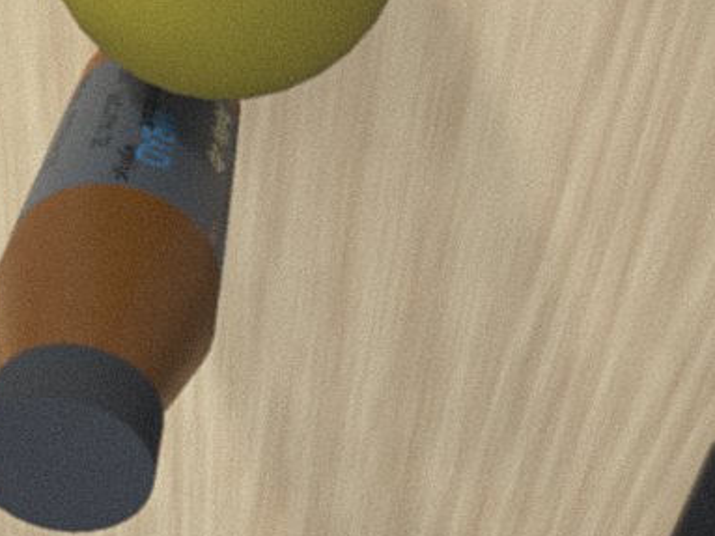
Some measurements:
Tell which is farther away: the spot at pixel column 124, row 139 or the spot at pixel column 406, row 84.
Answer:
The spot at pixel column 406, row 84.
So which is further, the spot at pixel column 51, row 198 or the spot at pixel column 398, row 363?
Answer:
The spot at pixel column 398, row 363.
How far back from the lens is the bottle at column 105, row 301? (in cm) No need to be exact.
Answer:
17 cm.
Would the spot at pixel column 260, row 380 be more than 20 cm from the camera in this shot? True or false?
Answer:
True.
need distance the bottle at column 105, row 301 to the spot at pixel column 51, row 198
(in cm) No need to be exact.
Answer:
3 cm.
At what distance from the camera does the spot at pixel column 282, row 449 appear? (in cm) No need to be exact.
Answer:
33 cm.
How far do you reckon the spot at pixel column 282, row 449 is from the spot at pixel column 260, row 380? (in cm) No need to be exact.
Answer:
3 cm.
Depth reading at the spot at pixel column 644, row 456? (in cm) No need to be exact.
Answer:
34 cm.
